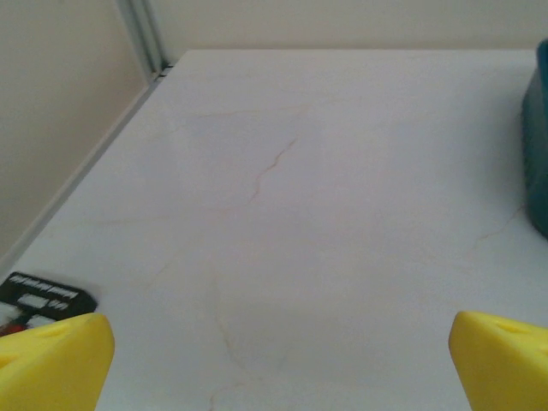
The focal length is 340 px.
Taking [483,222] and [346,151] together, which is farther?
[346,151]

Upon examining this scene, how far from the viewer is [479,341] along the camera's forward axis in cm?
8.1

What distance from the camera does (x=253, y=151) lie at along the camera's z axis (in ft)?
1.14

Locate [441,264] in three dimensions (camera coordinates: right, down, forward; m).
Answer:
(0.120, 0.043, 0.241)

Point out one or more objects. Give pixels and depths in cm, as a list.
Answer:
- black holder (43, 296): 22.8 cm

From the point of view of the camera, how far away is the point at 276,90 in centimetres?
42.6

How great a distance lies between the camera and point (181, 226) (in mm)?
286

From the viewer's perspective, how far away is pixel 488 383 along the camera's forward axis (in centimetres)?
7.8

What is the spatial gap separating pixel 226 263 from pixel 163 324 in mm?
61

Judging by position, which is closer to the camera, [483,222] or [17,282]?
[17,282]

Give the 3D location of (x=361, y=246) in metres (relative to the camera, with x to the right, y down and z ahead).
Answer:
(0.067, 0.031, 0.257)

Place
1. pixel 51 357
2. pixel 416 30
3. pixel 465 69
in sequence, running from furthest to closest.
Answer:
1. pixel 416 30
2. pixel 465 69
3. pixel 51 357

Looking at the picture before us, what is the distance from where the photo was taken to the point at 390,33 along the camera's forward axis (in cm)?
46.9

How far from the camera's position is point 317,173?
315 millimetres

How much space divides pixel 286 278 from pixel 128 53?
1.445ft

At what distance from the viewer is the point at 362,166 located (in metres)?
0.32

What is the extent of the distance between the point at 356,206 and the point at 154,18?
1.443 ft

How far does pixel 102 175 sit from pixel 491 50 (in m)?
0.53
